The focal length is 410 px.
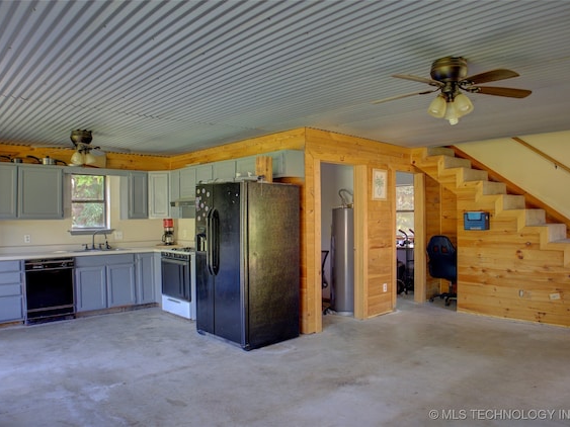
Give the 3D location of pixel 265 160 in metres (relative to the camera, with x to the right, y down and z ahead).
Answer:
(-0.22, -0.60, 4.63)

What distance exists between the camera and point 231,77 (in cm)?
304

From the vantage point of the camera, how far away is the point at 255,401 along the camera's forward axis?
3.05 m

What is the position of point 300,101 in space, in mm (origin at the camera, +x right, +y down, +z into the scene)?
(136, -997, 3679)

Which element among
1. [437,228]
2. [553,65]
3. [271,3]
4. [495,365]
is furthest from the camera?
[437,228]

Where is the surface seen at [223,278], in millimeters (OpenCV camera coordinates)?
(-660, 699, 4424)

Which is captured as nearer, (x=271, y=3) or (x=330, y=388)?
(x=271, y=3)

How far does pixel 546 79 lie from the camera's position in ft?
10.2

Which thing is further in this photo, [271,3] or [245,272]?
[245,272]

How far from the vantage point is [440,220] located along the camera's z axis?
677 centimetres

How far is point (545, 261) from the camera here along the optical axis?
5.07 m

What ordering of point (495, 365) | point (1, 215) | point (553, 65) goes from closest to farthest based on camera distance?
1. point (553, 65)
2. point (495, 365)
3. point (1, 215)

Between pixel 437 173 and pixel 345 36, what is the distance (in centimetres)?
411

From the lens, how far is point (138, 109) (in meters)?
3.99

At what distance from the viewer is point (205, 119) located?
4398 millimetres

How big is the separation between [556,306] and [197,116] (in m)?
4.75

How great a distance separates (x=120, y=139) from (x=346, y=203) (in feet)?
10.6

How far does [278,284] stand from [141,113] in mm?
2261

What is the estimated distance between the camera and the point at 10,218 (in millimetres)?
5469

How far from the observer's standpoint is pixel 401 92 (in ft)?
11.5

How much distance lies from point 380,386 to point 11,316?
4.58 metres

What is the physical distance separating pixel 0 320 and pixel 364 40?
211 inches
